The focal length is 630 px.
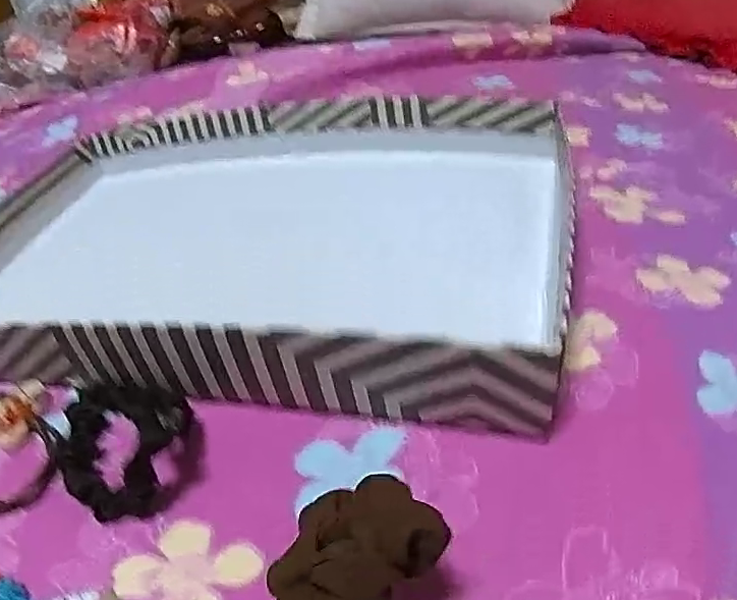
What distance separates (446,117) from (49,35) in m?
0.904

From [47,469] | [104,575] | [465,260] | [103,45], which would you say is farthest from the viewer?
[103,45]

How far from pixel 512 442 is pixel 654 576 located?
63 millimetres

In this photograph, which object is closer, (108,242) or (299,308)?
(299,308)

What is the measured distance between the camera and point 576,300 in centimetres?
25.2

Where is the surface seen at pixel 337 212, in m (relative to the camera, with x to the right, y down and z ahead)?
(-0.015, -0.047, 0.332)

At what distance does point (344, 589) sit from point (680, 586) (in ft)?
0.323

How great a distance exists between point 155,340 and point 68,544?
0.076 m

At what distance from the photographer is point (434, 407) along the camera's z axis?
7.72 inches

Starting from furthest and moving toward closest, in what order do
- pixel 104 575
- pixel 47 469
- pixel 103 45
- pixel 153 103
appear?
pixel 103 45 > pixel 153 103 > pixel 47 469 > pixel 104 575

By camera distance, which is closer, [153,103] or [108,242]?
[108,242]

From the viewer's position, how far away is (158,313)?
0.910ft

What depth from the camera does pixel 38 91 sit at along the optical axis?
879 millimetres

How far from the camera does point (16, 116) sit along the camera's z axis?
2.620 feet

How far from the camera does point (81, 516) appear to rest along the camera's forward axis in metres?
0.186

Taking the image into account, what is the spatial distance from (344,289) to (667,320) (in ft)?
0.447

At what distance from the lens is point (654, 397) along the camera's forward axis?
203 millimetres

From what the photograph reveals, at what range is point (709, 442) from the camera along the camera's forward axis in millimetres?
185

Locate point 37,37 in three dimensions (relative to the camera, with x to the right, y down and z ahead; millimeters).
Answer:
(-550, -511, 948)

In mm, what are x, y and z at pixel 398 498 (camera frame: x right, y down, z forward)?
(7, 44, 134)

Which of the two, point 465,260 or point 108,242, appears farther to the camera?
point 108,242

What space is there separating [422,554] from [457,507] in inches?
1.79

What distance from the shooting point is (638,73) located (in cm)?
54.2
